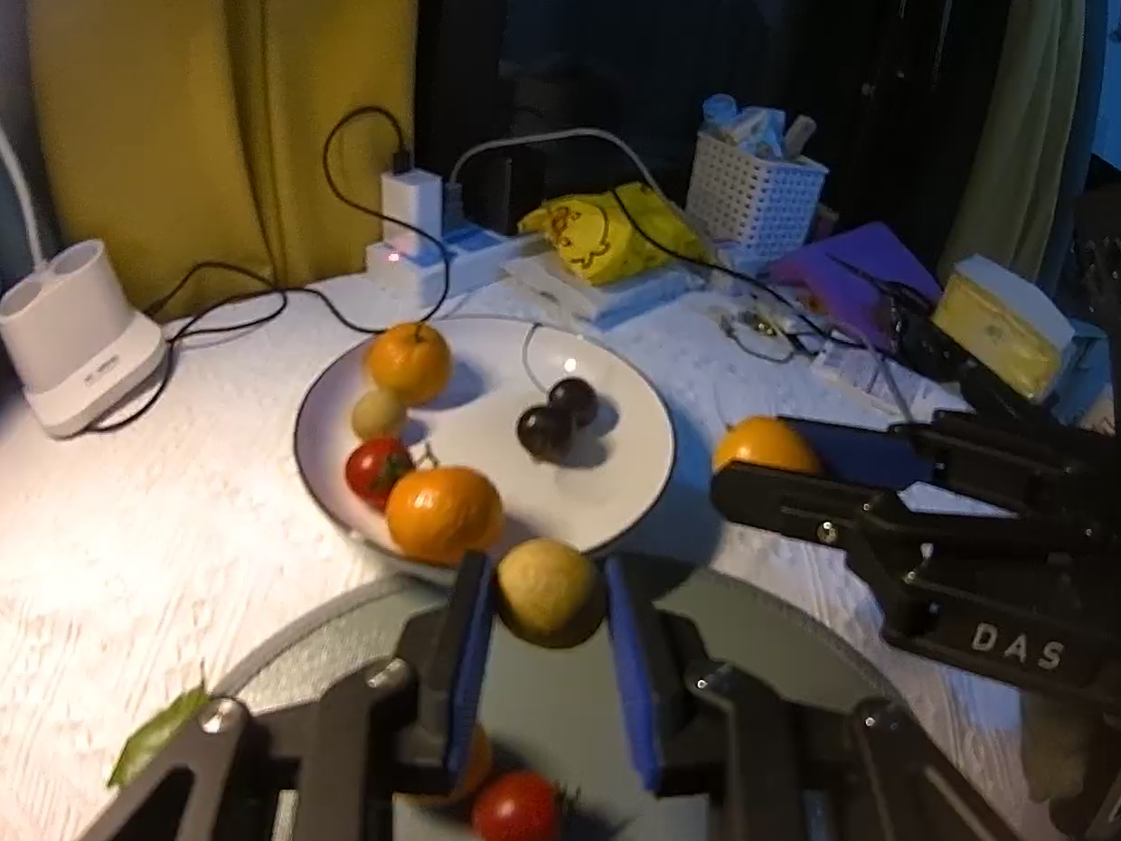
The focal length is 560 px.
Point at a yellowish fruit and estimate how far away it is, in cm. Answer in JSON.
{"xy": [551, 601], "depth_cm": 10.8}
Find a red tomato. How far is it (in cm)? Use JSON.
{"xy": [516, 810], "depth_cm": 12.9}
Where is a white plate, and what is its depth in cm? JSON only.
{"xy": [587, 499], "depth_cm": 24.9}
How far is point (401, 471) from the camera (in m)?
0.22
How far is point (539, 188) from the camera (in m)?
0.40
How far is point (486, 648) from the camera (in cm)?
10.2
